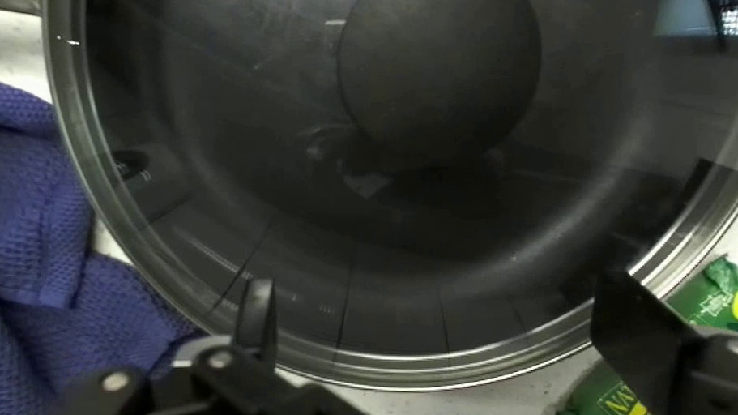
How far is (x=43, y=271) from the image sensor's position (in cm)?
28.7

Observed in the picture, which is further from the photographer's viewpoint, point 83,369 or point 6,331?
point 83,369

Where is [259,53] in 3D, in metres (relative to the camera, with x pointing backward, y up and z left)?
(-0.274, 0.071, 0.051)

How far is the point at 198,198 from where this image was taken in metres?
0.276

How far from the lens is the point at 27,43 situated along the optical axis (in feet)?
0.912

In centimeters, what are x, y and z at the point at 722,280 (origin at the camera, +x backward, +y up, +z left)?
(-30.1, -3.6, -17.1)

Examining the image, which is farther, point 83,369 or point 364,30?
point 83,369

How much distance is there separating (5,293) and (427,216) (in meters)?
0.217

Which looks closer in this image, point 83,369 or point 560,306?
point 560,306

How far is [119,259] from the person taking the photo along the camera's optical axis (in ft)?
0.979

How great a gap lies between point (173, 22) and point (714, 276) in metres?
0.284

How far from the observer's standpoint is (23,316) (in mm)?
296

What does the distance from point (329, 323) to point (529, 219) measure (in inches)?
4.39

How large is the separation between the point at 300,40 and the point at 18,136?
5.83 inches

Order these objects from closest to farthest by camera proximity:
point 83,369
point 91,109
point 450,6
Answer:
point 450,6, point 91,109, point 83,369

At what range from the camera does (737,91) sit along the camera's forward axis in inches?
9.90

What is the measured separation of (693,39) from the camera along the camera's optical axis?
0.264 meters

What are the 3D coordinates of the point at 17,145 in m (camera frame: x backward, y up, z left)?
(-0.284, 0.031, 0.176)

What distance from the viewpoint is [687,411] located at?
9.0 cm

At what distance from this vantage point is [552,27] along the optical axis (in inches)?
10.91

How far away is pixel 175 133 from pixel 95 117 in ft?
0.135

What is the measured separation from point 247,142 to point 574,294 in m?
0.168

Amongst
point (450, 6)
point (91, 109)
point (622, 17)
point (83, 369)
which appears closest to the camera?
point (450, 6)
